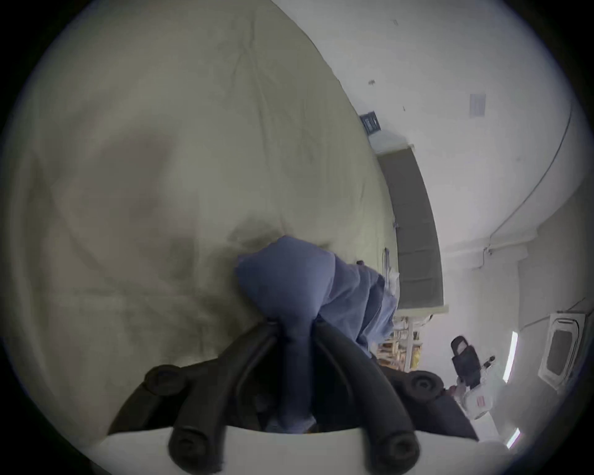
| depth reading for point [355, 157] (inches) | 17.6 |
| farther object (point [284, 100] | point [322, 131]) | point [322, 131] |
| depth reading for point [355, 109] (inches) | 36.0 |
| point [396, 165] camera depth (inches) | 42.9 |
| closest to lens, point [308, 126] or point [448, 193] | point [308, 126] |
